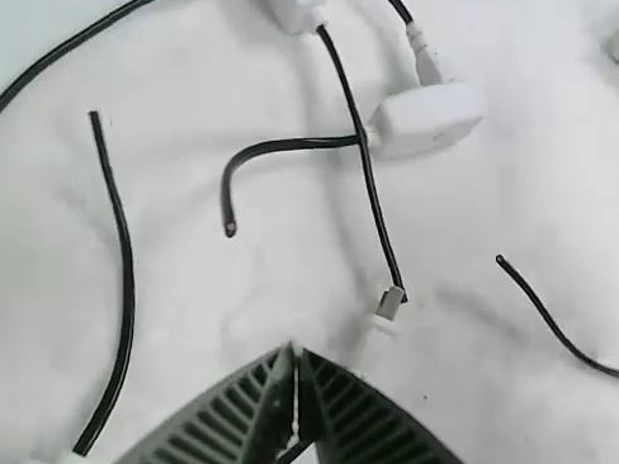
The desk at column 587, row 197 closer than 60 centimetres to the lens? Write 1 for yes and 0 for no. 1
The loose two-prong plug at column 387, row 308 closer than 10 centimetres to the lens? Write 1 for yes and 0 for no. 0
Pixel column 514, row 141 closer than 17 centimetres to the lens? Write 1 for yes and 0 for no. 0
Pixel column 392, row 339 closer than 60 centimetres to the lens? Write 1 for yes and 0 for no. 1
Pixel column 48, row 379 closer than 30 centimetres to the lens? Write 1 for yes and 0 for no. 1
